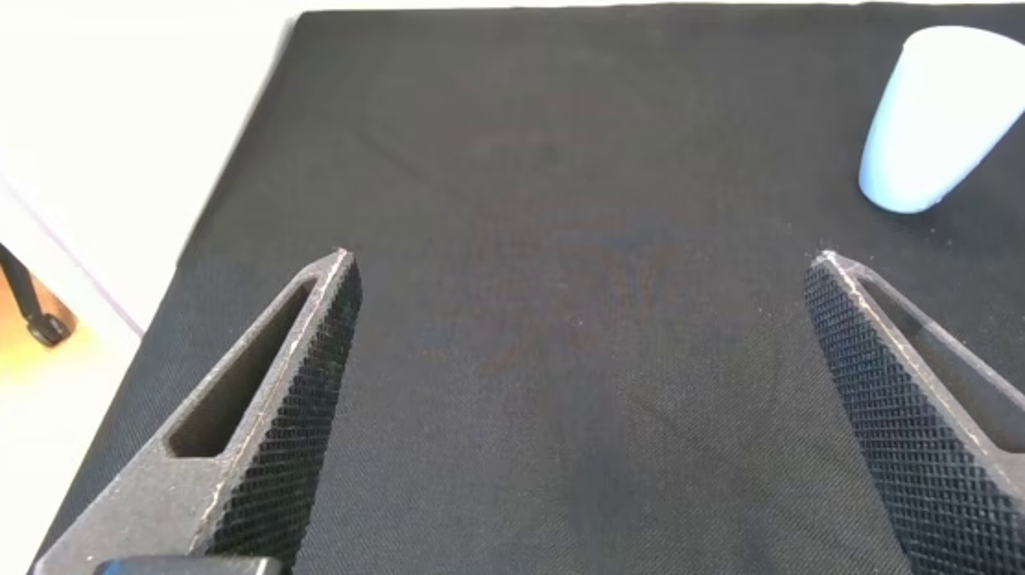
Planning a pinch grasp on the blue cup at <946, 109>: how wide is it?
2.9 inches or so.
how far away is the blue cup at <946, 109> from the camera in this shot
About 13.5 inches.
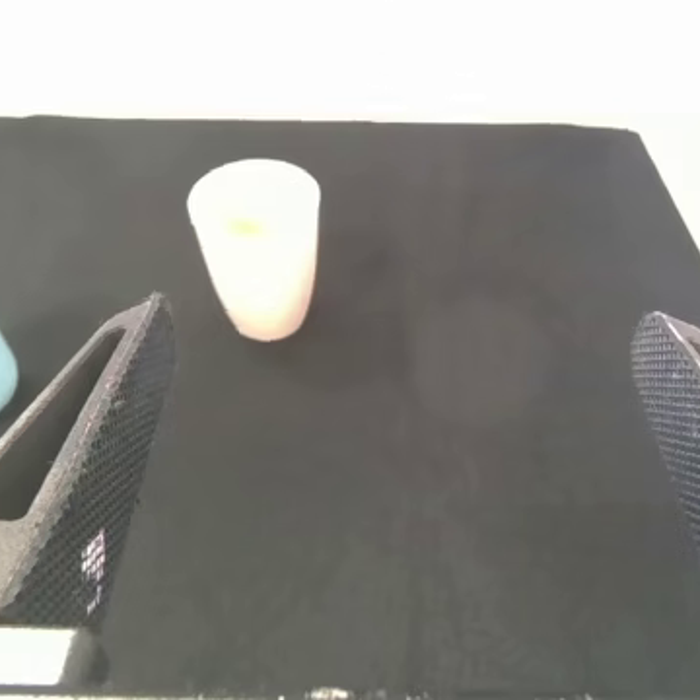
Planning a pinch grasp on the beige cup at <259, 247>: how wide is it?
2.8 inches or so.
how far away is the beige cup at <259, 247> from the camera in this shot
About 14.6 inches.
